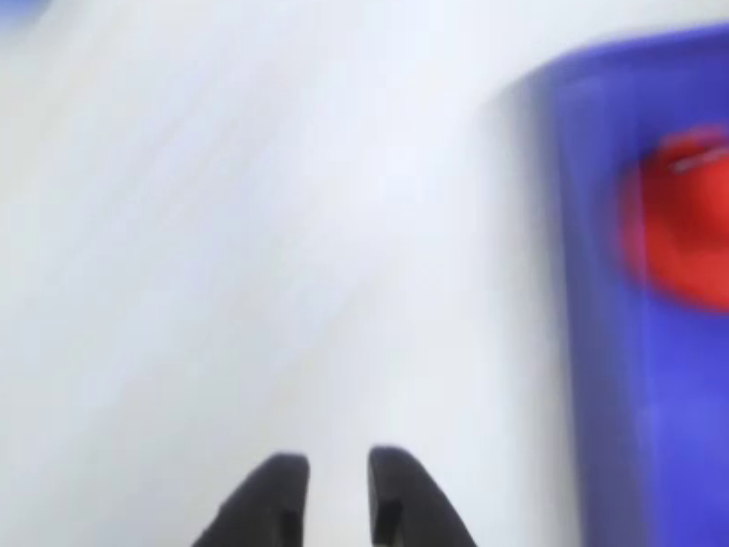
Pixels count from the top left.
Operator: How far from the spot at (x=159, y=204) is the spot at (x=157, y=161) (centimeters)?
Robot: It comes to 1.8 cm.
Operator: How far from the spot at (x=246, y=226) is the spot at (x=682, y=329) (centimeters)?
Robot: It comes to 16.6 cm.
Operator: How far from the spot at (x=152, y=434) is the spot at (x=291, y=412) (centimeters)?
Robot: It comes to 5.4 cm.
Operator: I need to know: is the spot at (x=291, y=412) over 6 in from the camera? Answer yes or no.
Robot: yes
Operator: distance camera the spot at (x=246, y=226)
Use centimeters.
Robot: It's roughly 24.5 cm from the lens.
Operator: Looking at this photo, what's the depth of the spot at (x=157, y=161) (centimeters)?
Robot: Maybe 24.5 cm.
